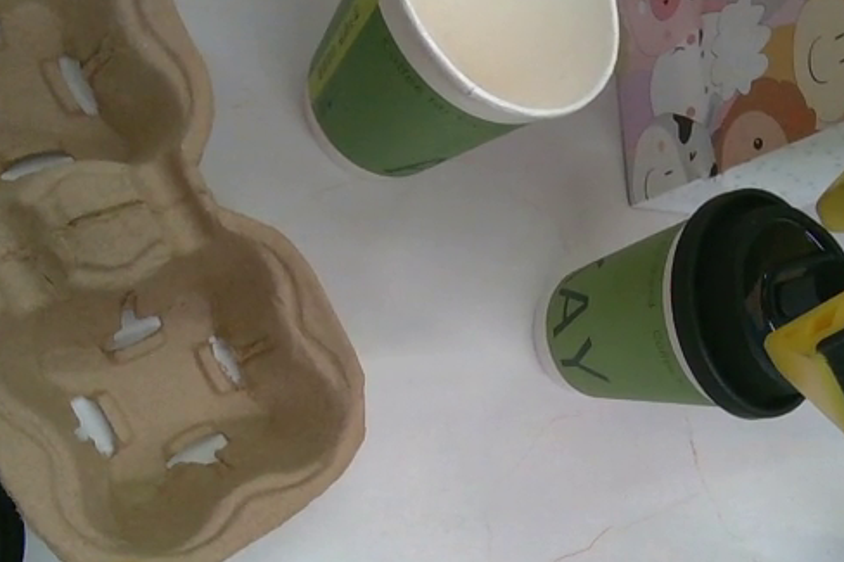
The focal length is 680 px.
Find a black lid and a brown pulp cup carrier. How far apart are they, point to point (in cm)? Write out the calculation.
Black lid: pixel (760, 265), depth ≈ 24.5 cm
Brown pulp cup carrier: pixel (161, 374), depth ≈ 24.0 cm
Gap across the image ≈ 21.7 cm
Depth gap = 24.5 - 24.0 = 0.5 cm
Distance = √(gap across the image² + depth gap²) = √(21.7² + 0.5²) = 21.7 cm
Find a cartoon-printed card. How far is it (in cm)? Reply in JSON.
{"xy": [768, 33], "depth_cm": 30.7}
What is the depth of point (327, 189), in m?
0.286
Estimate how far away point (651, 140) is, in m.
0.371
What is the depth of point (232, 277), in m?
0.235
